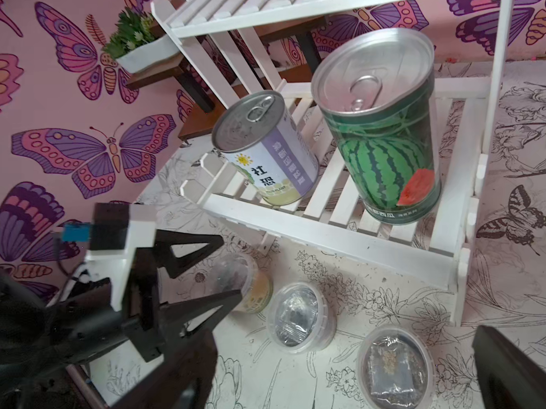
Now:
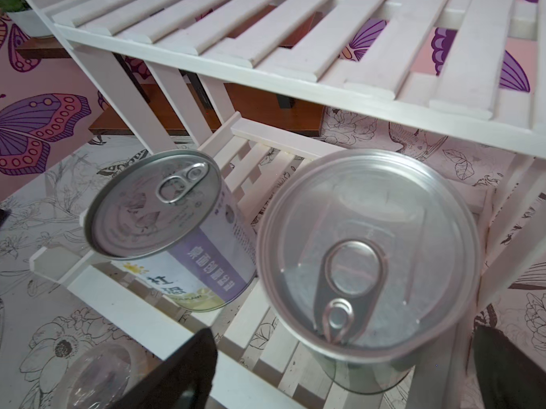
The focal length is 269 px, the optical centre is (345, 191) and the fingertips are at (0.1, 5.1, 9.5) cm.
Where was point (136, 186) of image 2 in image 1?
[234, 118]
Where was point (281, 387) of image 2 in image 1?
[348, 228]
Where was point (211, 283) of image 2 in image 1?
[290, 175]
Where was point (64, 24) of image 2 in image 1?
[177, 26]
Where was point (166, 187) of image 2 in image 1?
[251, 114]
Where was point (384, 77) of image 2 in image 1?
out of view
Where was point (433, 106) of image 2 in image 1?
out of view
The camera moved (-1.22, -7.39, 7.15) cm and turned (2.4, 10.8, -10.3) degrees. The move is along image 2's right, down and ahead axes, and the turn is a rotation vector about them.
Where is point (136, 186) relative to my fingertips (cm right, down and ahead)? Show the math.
In image 1: (234, 118)
Lens distortion: small, but non-square pixels can throw off triangulation
Estimated depth ≈ 16.6 cm
Right of the camera = (x - centre x) * depth / focal length = (136 - 345) * 16.6 / 269 = -12.9 cm
Down from the camera = (y - centre y) * depth / focal length = (186 - 191) * 16.6 / 269 = -0.3 cm
Offset = (right, down, depth) - fingertips = (-12.9, -0.3, 16.6) - (0.1, 5.1, 9.5) = (-13.0, -5.4, 7.1) cm
Between the fingers? no
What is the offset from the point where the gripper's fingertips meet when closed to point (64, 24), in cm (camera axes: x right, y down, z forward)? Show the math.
In image 1: (177, 26)
Lens distortion: small
Corrected for the turn = (177, 26) rotated by (-2.4, -10.8, 10.3) degrees = (140, -15)
Parallax in x = 140 - 64 = 76 px
Pixels from centre = 140 - 345 = -205 px
Depth = (focal length * move right - pixels from centre * move ahead) / parallax = (269 * (-1.22) - (-205) * 7.15) / 76 = (-328.18 - (-1465.75)) / 76 = 1137.57 / 76 = 15.0 cm
Right of the camera ≈ -15.7 cm
Down from the camera ≈ -8.7 cm
Offset = (right, down, depth) - fingertips = (-15.7, -8.7, 15.0) - (0.1, 5.1, 9.5) = (-15.8, -13.8, 5.5) cm
Between the fingers? no
